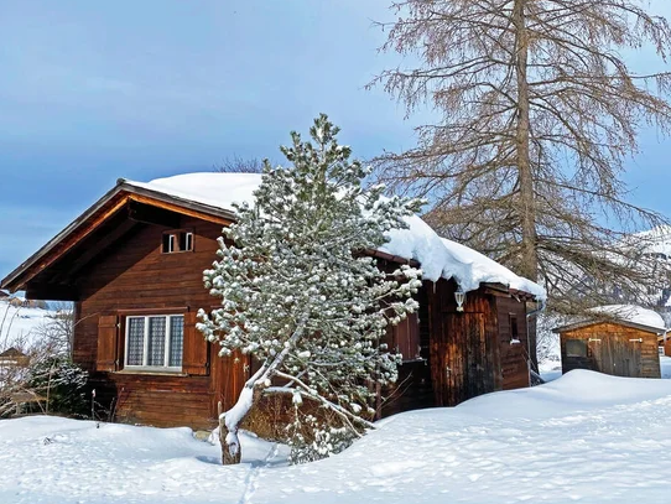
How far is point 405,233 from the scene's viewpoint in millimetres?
9705

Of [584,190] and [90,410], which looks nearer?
[90,410]

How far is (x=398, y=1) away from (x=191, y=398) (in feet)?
44.2

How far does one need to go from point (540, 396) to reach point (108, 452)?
6223mm

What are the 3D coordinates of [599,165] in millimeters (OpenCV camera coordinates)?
(7817, -2562, 16572)

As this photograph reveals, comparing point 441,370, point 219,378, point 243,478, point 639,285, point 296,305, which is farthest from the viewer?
point 639,285

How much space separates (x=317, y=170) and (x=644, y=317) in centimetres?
1489

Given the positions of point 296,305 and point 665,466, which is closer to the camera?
point 665,466

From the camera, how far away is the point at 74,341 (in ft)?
36.4

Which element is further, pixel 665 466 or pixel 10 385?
pixel 10 385

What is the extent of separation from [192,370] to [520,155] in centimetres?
1218

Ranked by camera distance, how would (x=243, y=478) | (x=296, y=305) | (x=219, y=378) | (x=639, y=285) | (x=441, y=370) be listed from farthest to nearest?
1. (x=639, y=285)
2. (x=441, y=370)
3. (x=219, y=378)
4. (x=296, y=305)
5. (x=243, y=478)

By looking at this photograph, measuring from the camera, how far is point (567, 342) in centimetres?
1758

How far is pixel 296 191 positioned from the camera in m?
6.48

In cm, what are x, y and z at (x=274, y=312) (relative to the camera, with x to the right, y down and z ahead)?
(-67, 67, 618)

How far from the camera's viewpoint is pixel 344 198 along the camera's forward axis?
655 cm

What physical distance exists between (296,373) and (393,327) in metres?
2.57

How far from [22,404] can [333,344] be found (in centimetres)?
621

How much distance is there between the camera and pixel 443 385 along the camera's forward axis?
1114 centimetres

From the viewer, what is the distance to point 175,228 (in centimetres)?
1002

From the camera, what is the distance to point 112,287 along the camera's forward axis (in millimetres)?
10767

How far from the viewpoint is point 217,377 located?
365 inches

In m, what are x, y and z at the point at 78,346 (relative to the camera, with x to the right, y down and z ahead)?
(-5.05, 1.85, 11.07)
